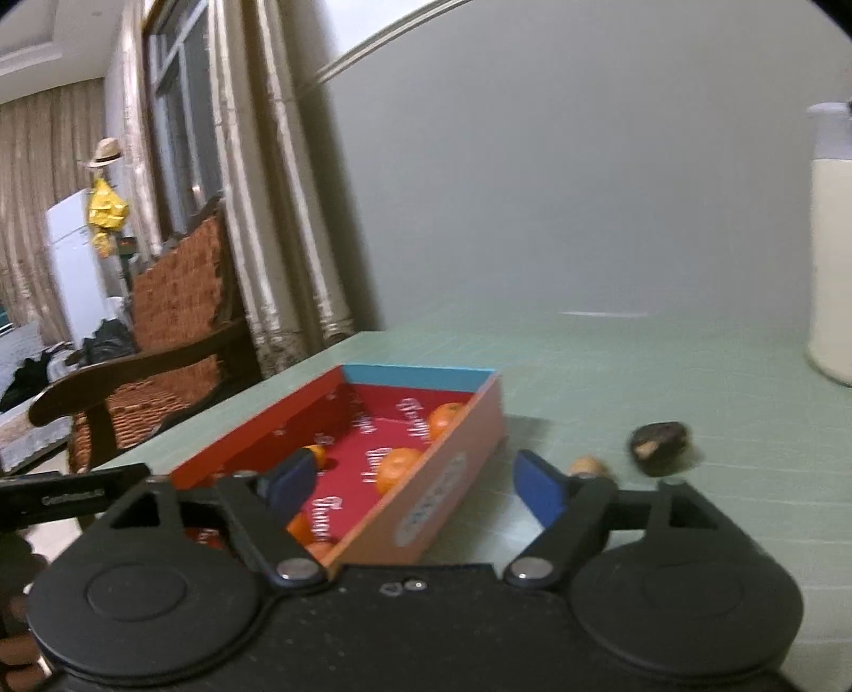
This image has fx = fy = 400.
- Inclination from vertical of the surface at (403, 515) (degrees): 2
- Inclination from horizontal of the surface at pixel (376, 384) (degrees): 86
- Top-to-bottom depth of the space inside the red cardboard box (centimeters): 6
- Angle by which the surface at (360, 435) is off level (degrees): 1
